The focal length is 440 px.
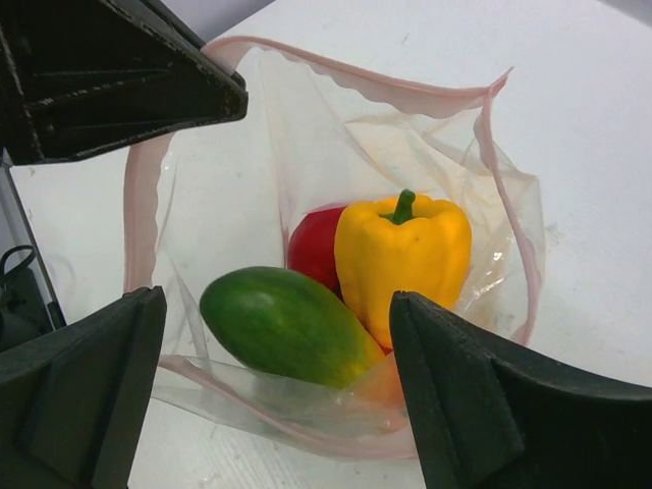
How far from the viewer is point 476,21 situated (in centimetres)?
54.8

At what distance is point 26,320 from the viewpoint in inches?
16.20

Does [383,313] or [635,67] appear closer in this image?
[383,313]

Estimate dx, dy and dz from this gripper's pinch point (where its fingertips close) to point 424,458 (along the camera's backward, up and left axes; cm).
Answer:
(2.9, -3.9, -4.3)

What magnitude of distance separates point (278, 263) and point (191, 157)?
0.18 meters

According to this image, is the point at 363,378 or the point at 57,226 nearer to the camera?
the point at 363,378

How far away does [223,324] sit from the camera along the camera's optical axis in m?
0.21

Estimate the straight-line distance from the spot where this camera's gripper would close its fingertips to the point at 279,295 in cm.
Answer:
6.2

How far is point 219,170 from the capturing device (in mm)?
502

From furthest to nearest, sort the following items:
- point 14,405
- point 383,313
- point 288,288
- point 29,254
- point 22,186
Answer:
point 22,186 > point 29,254 > point 383,313 > point 288,288 > point 14,405

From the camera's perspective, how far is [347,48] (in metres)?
0.56

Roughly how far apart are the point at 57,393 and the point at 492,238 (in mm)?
400

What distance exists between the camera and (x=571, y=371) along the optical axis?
3.40 inches

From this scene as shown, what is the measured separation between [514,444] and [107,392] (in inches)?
3.37

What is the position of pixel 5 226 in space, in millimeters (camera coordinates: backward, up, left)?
(-507, 22, 395)

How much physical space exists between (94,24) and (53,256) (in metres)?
0.44

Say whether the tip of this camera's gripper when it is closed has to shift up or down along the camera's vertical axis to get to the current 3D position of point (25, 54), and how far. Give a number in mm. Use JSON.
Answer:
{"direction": "up", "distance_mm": 74}

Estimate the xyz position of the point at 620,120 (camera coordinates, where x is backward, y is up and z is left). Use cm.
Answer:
(-46.3, 12.3, -29.2)

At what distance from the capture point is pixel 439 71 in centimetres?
52.2

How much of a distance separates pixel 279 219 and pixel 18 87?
13.69 inches

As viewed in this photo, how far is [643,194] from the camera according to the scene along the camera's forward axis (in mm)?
427

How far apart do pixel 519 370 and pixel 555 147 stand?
44.1 cm

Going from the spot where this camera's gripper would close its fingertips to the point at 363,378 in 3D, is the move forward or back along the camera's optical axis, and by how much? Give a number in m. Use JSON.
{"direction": "forward", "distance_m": 0.074}

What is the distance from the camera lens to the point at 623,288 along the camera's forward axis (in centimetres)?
39.2

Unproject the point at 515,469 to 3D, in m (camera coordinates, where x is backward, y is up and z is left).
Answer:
(-0.075, -0.037, -0.031)

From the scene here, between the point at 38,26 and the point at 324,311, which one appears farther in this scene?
the point at 324,311

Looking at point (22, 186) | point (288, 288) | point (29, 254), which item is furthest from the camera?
point (22, 186)
